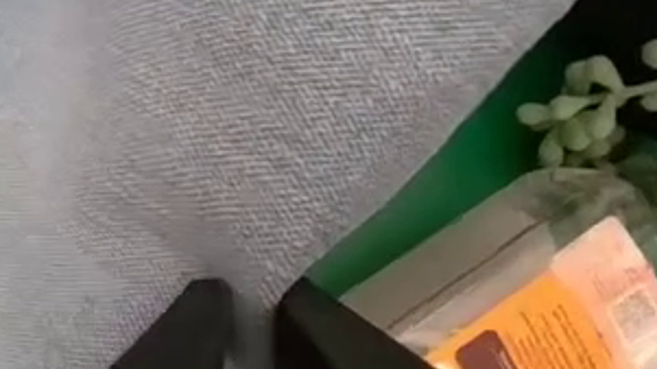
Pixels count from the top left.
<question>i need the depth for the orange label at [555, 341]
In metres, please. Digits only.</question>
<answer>0.196</answer>
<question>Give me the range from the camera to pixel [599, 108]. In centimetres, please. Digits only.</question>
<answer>22.5</answer>
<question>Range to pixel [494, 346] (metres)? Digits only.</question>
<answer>0.189</answer>
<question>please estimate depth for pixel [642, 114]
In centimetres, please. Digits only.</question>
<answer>22.4</answer>
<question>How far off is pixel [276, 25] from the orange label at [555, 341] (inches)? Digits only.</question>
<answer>5.0</answer>
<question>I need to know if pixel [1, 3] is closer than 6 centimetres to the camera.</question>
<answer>no</answer>
